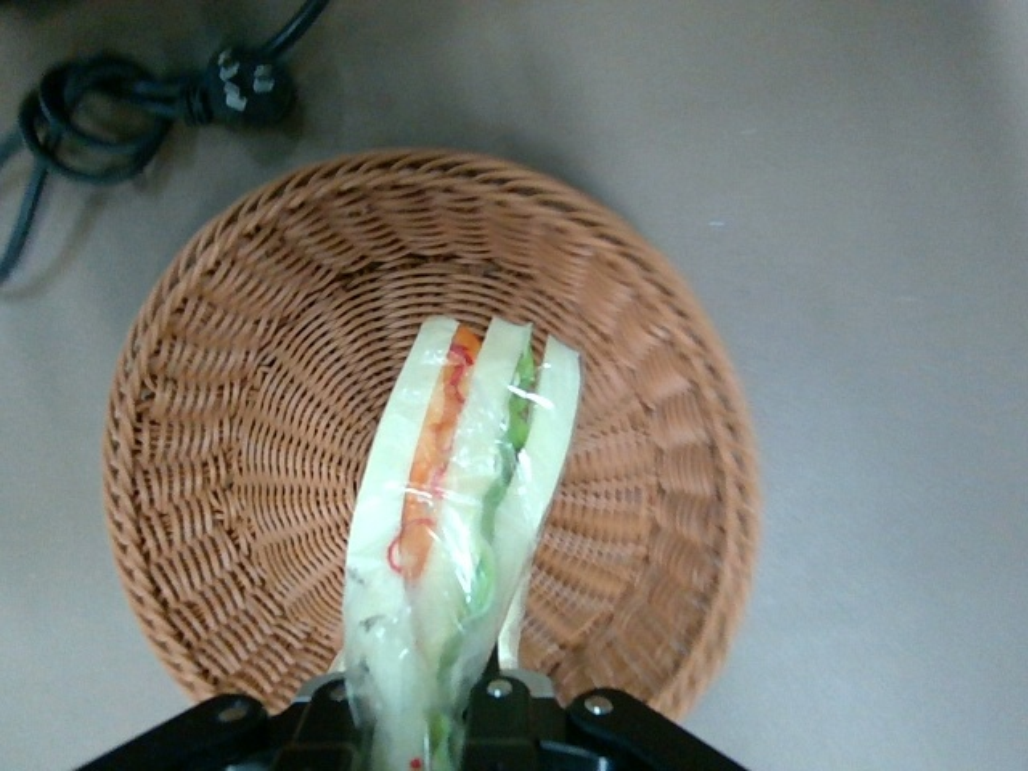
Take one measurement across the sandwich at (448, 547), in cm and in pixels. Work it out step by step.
Actual span: about 3.7 cm
Edges: (353, 516), (527, 573)
Apparent span = sqrt((527 - 353)^2 + (573 - 516)^2) = 183 px
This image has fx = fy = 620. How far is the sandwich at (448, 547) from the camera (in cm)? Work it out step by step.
Distance = focal length * actual span / apparent span = 620 * 3.7 / 183 = 12.5 cm
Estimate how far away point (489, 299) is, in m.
0.290
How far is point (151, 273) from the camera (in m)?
0.332
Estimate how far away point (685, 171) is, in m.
0.284
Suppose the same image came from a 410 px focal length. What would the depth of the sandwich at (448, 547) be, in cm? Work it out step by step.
Distance = focal length * actual span / apparent span = 410 * 3.7 / 183 = 8.3 cm
